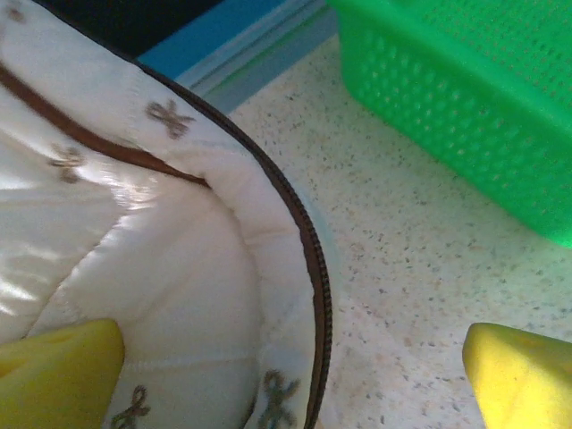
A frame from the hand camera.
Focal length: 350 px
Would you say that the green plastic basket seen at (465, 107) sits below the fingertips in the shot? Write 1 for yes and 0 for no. 0.
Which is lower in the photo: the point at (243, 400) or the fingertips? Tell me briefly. In the photo, the point at (243, 400) appears lower than the fingertips.
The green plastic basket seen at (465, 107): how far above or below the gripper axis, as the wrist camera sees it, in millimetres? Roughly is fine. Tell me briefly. Should be 44 mm up.
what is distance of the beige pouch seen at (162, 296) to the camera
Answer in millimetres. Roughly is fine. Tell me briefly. 89 mm, roughly.
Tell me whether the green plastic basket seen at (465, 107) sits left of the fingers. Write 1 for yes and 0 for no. 0
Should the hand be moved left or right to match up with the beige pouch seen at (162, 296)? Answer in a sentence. Pretty sure it's left.
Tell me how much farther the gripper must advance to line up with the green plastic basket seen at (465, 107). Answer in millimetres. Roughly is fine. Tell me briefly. The green plastic basket seen at (465, 107): 97 mm.
